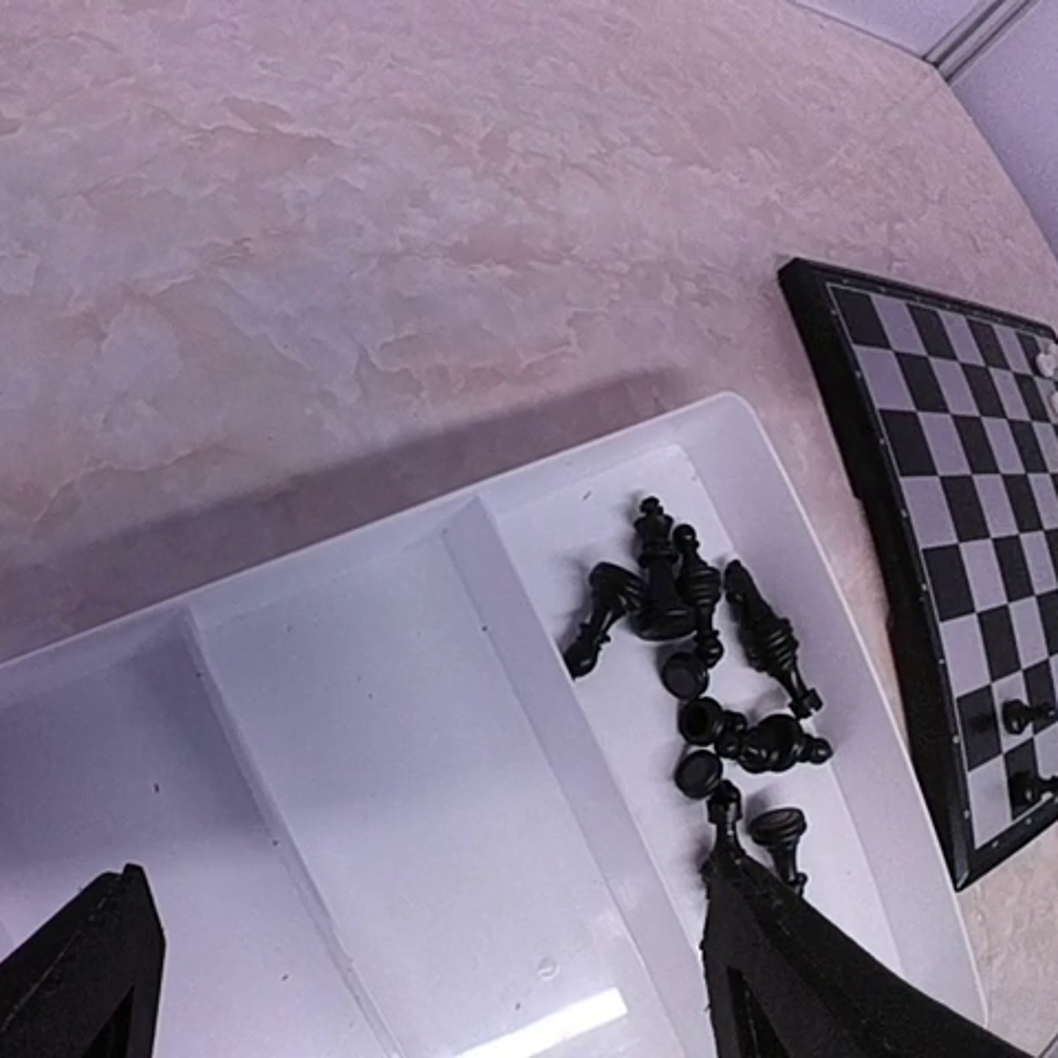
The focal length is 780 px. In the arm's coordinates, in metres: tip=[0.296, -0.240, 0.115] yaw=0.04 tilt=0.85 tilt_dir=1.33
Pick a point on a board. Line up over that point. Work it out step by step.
Board: pixel (948, 428)
Where the gripper would land: (303, 861)
Offset right in the picture: about 0.290 m
Offset up in the picture: about 0.163 m
Picture right, in the arm's axes = (cos(yaw), sin(yaw)) = (cos(0.04), sin(0.04)) = (0.999, 0.040)
Picture up, in the arm's axes = (-sin(yaw), cos(yaw)) = (-0.040, 0.999)
Move = offset right * picture right + offset up * picture up = 0.290 * (0.999, 0.040) + 0.163 * (-0.040, 0.999) = (0.283, 0.174) m
Goal = tip + move = (0.296, -0.240) + (0.283, 0.174) = (0.579, -0.066) m
Distance to move = sqrt(0.283^2 + 0.174^2) = 0.332 m
Lined up before the move (within 0.02 m)? 0.332 >= 0.02, so no
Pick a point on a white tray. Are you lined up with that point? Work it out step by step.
White tray: pixel (413, 843)
Where the gripper would land: (303, 861)
Offset right in the picture: about 0.029 m
Offset up in the picture: about 0.004 m
Picture right, in the arm's axes = (cos(yaw), sin(yaw)) = (cos(0.04), sin(0.04)) = (0.999, 0.040)
Picture up, in the arm's axes = (-sin(yaw), cos(yaw)) = (-0.040, 0.999)
Move = offset right * picture right + offset up * picture up = 0.029 * (0.999, 0.040) + 0.004 * (-0.040, 0.999) = (0.029, 0.005) m
Goal = tip + move = (0.296, -0.240) + (0.029, 0.005) = (0.325, -0.235) m
Distance to move = sqrt(0.029^2 + 0.005^2) = 0.029 m
Lined up (within 0.02 m)? 0.029 >= 0.02, so no
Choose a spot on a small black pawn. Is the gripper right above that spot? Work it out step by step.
Small black pawn: pixel (776, 827)
Where the gripper would land: (303, 861)
Offset right in the picture: about 0.146 m
Offset up in the picture: about -0.001 m
Picture right, in the arm's axes = (cos(yaw), sin(yaw)) = (cos(0.04), sin(0.04)) = (0.999, 0.040)
Picture up, in the arm's axes = (-sin(yaw), cos(yaw)) = (-0.040, 0.999)
Move = offset right * picture right + offset up * picture up = 0.146 * (0.999, 0.040) + (-0.001) * (-0.040, 0.999) = (0.146, 0.005) m
Goal = tip + move = (0.296, -0.240) + (0.146, 0.005) = (0.442, -0.235) m
Distance to move = sqrt(0.146^2 + 0.005^2) = 0.146 m
Lined up (within 0.02 m)? 0.146 >= 0.02, so no
